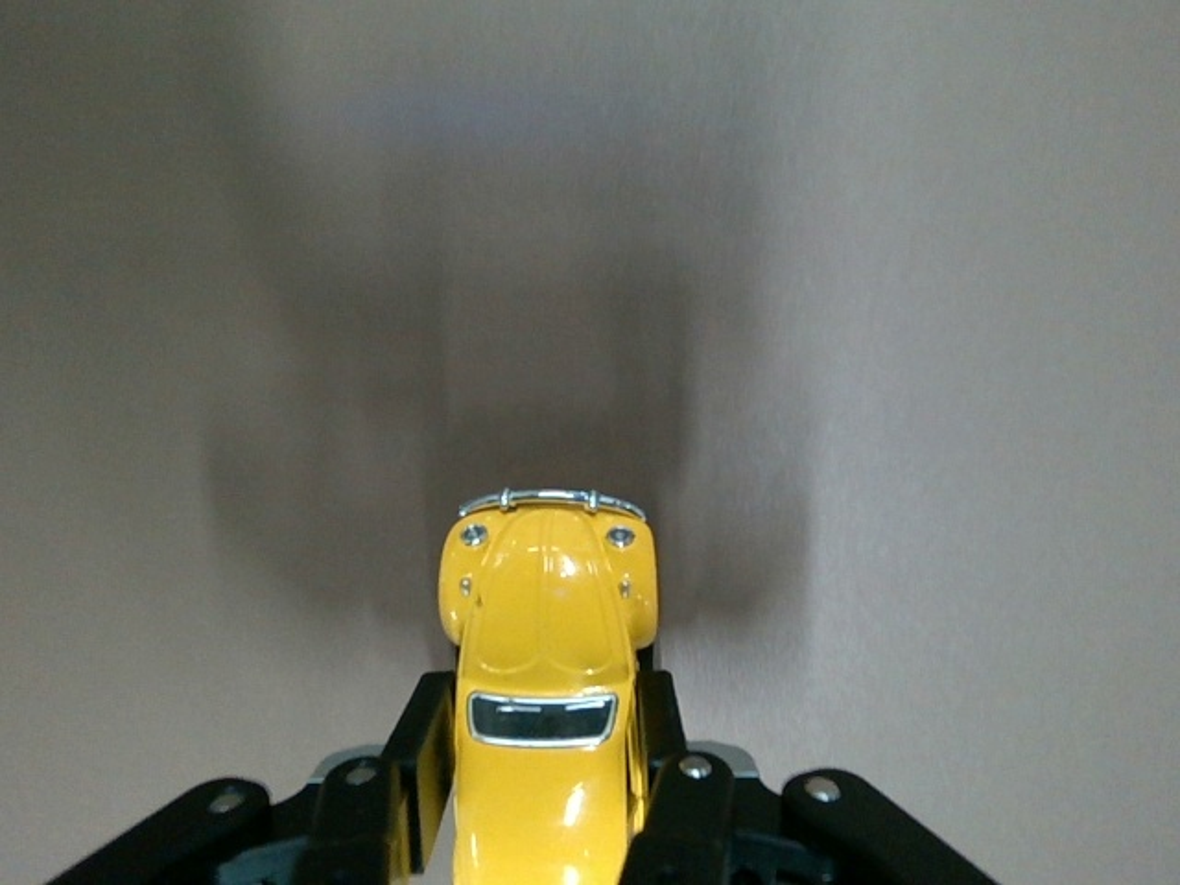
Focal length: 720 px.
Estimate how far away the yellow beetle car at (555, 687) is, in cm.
13.2
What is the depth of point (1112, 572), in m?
0.159
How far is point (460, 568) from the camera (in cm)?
13.7
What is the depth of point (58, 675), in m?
0.176
